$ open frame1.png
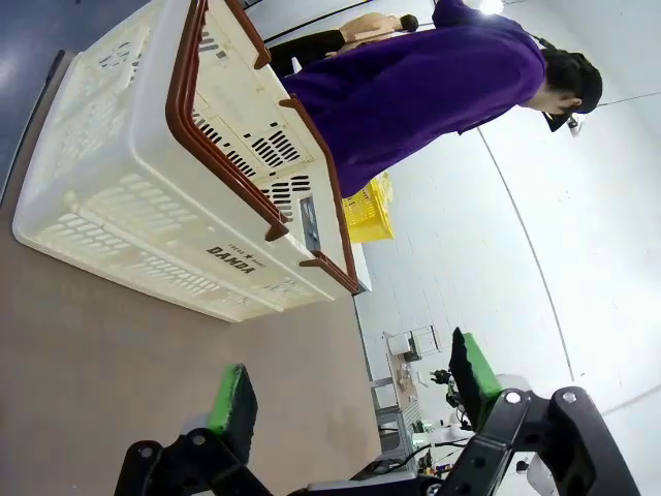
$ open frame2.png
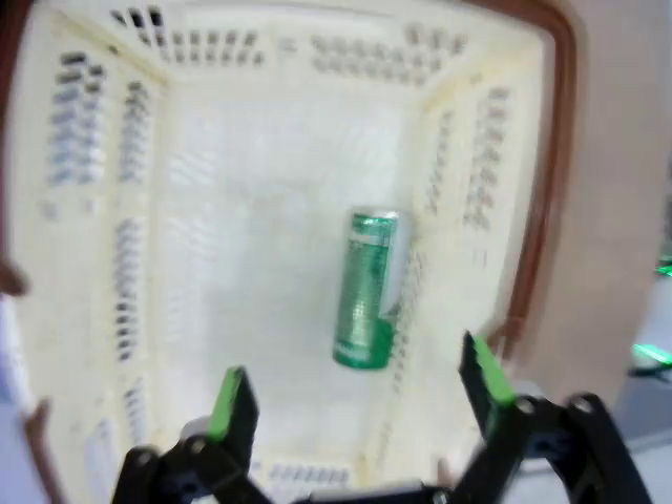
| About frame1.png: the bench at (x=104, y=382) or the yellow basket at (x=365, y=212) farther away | yellow basket |
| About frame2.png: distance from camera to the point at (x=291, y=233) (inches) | 13 |
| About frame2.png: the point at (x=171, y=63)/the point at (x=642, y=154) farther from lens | point at (x=642, y=154) |
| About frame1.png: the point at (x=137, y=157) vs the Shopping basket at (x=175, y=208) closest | point at (x=137, y=157) |
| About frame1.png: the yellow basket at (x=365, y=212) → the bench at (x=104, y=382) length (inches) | 51 |
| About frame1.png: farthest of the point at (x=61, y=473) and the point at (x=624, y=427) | point at (x=624, y=427) |
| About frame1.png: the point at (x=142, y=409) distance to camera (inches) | 13 |
